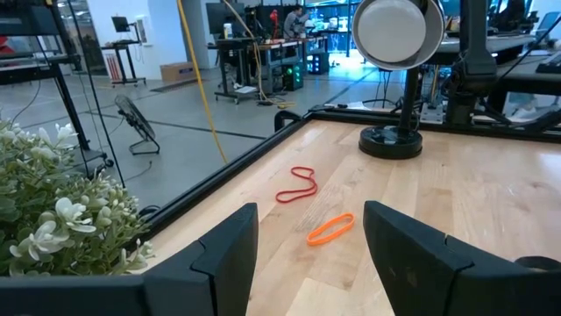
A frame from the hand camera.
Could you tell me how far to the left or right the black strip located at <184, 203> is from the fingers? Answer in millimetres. left: 155
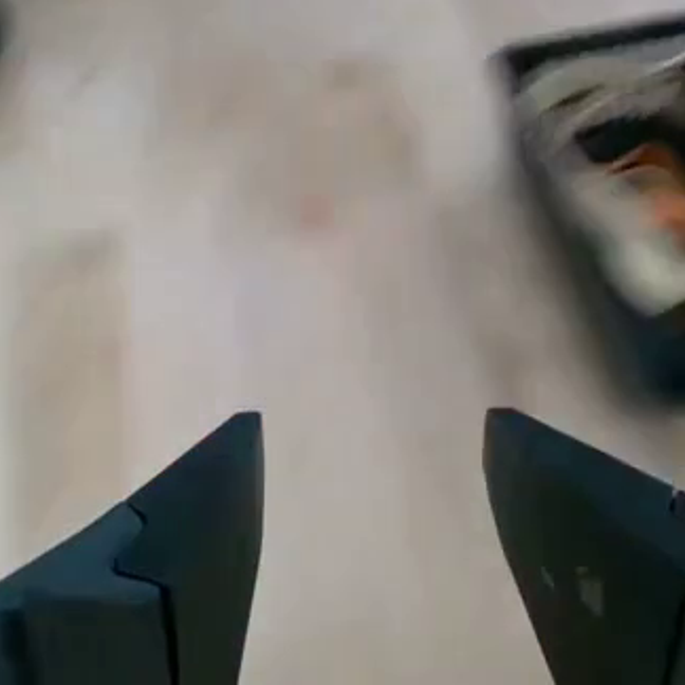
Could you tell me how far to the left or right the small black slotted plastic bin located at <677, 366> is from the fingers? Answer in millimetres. right: 100
